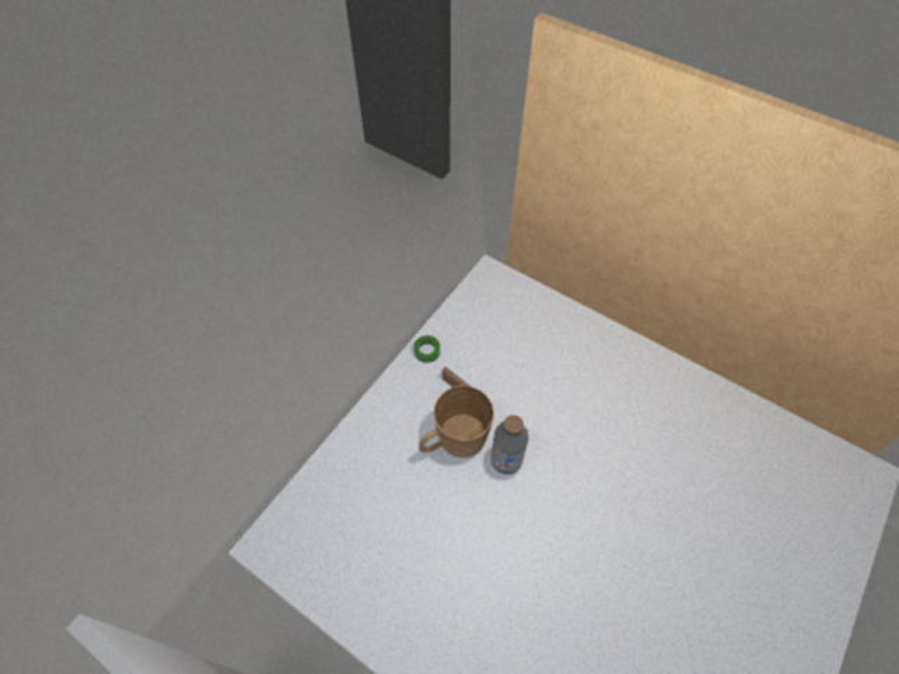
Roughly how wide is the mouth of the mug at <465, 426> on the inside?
9.4cm
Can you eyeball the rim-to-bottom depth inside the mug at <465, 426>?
9.0cm
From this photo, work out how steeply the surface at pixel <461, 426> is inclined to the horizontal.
0 deg
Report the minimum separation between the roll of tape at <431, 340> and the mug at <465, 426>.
11.5cm
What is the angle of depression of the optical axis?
57 deg
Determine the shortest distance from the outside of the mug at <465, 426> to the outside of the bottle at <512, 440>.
0.9cm
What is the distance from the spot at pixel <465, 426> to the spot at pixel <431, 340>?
17.9cm
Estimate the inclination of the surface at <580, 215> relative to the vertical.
0 deg
